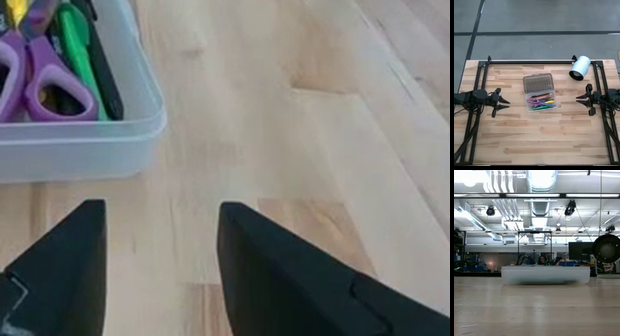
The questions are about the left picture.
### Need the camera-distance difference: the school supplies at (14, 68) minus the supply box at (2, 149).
45 mm.

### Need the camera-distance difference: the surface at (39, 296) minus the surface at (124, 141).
-171 mm.

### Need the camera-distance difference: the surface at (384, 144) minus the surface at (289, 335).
251 mm.

